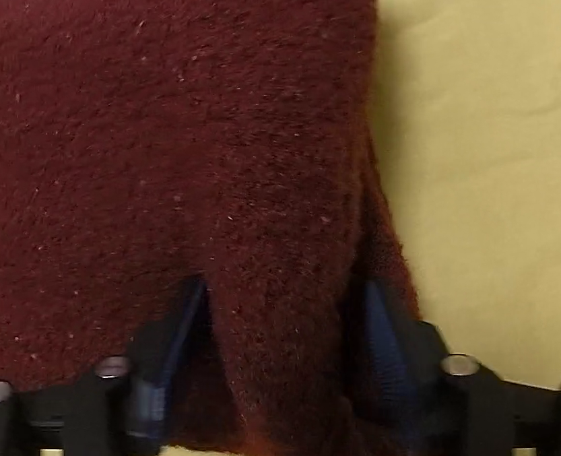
Q: Which one is less deep in the scene, pixel (508, 238) or pixel (406, 412)?
A: pixel (406, 412)
Q: What's the camera depth reading for pixel (549, 421) (meters)?
A: 0.065 m
Q: Report the depth value at pixel (177, 178). Answer in meters.
A: 0.119 m
Q: What's the z-distance of pixel (380, 172) from the camera (meters)?
A: 0.164 m
Q: What is the depth value of pixel (217, 196) (meters)?
A: 0.109 m
Q: Report the depth value at pixel (324, 439). Answer in meters.
A: 0.101 m
